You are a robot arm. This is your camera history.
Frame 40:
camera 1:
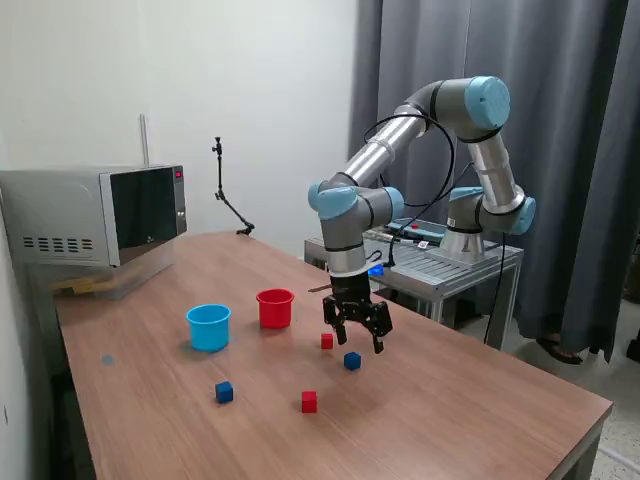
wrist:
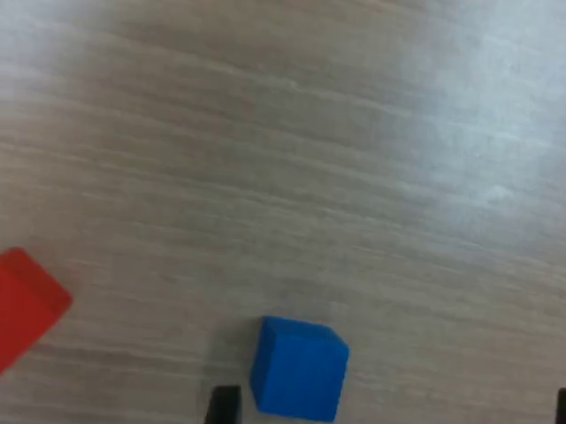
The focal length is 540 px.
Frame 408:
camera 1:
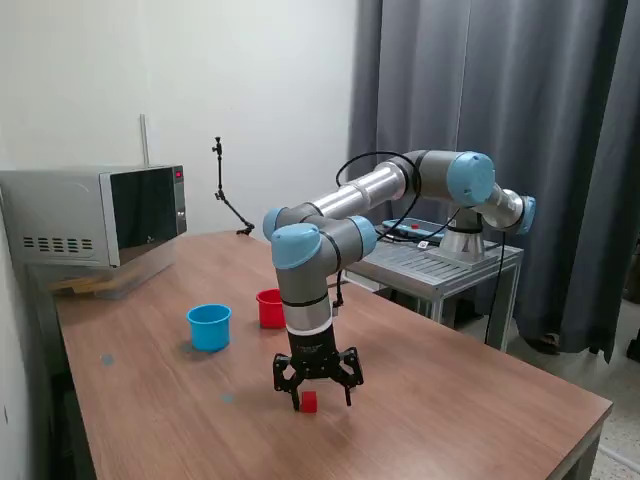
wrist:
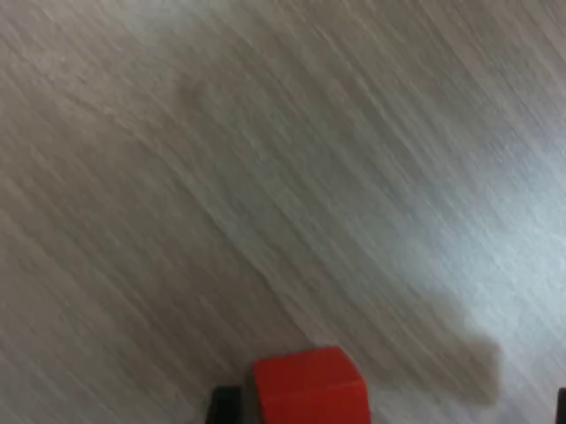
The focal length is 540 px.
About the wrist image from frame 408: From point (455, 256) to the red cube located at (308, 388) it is 60 mm.
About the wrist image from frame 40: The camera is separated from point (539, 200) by 215 mm.
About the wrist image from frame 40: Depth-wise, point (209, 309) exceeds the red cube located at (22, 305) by 37 mm.
